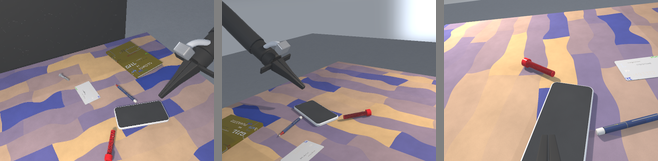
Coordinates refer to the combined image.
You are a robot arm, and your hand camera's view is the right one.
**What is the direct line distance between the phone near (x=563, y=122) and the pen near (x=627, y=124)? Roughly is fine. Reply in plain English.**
I get 78 millimetres.

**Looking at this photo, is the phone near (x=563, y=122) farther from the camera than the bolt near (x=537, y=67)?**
No.

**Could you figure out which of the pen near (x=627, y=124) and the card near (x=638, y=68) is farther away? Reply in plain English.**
the card

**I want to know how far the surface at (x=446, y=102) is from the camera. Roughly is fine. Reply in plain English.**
Estimated at 237 millimetres.

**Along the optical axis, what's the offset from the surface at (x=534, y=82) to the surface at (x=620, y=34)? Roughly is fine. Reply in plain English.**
The surface at (x=620, y=34) is farther by 82 millimetres.

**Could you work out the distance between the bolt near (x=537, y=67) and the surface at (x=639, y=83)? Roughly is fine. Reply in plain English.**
About 177 millimetres, straight-line.

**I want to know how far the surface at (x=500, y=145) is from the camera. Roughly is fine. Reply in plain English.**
174 millimetres, roughly.

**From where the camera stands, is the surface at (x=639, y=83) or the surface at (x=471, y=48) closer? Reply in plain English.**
The nearer one is the surface at (x=639, y=83).

